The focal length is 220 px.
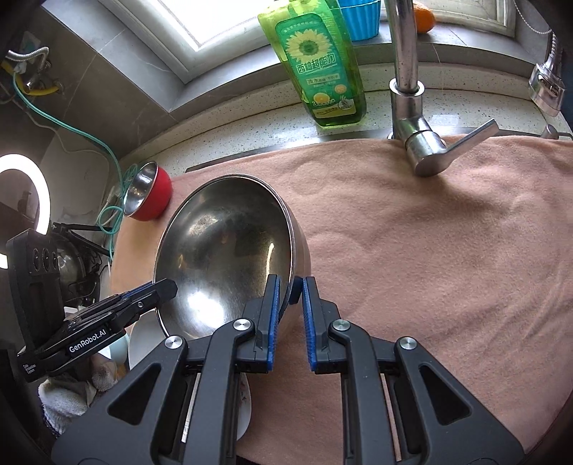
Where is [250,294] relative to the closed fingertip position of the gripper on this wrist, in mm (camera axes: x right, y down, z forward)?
(-30, 17, 37)

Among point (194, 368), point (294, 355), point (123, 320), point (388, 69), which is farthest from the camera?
point (388, 69)

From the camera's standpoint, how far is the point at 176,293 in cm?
17.3

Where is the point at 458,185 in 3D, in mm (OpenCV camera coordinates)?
(174, -42, 172)

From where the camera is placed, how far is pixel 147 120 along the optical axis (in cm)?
41.1

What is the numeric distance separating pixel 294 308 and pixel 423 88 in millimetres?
223

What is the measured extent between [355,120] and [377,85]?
92 mm

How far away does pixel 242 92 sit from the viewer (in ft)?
1.14

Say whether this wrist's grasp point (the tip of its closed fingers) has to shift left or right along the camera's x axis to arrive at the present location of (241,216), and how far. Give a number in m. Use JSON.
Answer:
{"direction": "left", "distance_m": 0.040}

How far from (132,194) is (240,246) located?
1.038 feet

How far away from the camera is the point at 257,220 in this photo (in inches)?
6.96

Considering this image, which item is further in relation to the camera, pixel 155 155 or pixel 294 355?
pixel 155 155

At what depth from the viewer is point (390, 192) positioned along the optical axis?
0.20 metres

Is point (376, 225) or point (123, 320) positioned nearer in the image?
point (123, 320)

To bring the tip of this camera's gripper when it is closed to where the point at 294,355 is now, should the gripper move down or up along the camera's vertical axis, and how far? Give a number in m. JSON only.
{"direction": "down", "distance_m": 0.091}

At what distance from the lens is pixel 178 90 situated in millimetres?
413

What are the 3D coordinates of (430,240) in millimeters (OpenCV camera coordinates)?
(134, 13, 176)

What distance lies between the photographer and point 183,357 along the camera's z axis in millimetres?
60

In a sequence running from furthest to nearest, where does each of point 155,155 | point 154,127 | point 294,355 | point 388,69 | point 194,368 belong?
point 155,155
point 154,127
point 388,69
point 294,355
point 194,368

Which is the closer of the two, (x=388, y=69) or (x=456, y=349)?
(x=456, y=349)

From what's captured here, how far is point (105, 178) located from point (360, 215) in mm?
753

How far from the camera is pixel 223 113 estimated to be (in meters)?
0.39

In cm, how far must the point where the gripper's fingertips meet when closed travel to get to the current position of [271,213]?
6.1

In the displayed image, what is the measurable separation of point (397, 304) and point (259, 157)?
0.814ft

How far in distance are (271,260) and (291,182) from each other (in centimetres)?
12.3

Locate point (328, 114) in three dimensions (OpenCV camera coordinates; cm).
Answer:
(5.8, -15.6, 27.9)

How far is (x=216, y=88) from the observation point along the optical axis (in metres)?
0.34
